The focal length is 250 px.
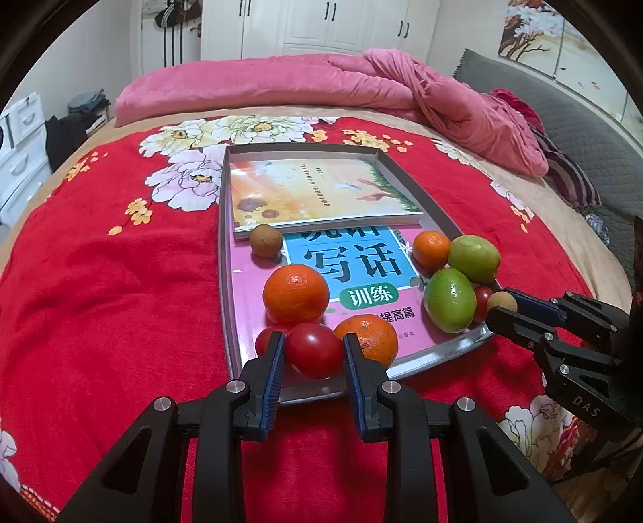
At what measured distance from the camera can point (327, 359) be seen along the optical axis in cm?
10.8

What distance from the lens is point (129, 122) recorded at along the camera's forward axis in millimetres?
438

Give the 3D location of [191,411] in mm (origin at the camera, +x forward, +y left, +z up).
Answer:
(67, 43, -46)

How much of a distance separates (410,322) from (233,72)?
74.7cm

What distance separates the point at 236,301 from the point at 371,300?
4.01 inches

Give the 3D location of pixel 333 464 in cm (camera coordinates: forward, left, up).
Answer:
(11.5, -1.0, -11.1)

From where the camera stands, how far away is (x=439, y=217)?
24.8cm

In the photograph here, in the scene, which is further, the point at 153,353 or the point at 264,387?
the point at 153,353

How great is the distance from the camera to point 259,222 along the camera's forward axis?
20.7cm

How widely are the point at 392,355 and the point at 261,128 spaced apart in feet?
1.35

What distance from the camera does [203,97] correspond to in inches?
18.16

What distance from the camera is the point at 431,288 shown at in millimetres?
175

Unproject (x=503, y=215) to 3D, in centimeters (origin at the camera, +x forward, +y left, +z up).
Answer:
(31.0, -30.4, 9.8)

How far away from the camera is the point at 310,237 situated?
8.75 inches

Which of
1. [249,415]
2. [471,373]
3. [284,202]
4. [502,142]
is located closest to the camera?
[249,415]

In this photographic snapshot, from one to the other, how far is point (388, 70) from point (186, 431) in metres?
1.06

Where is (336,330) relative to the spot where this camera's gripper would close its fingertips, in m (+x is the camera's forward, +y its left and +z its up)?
(0.013, -0.012, 0.002)

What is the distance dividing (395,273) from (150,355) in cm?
20.5

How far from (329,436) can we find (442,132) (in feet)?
2.55

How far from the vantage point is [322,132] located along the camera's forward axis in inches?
14.96

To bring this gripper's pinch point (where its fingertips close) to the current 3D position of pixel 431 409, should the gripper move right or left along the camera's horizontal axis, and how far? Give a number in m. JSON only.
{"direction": "right", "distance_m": 0.039}

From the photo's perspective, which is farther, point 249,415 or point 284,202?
point 284,202

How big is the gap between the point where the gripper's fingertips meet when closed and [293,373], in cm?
2.8

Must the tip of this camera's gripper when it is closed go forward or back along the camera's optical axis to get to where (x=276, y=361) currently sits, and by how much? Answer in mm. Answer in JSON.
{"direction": "back", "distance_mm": 36}

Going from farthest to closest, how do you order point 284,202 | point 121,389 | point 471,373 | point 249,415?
point 284,202 → point 471,373 → point 121,389 → point 249,415

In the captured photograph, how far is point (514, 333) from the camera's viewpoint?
11.5 centimetres

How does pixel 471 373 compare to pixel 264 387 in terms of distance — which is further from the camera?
pixel 471 373
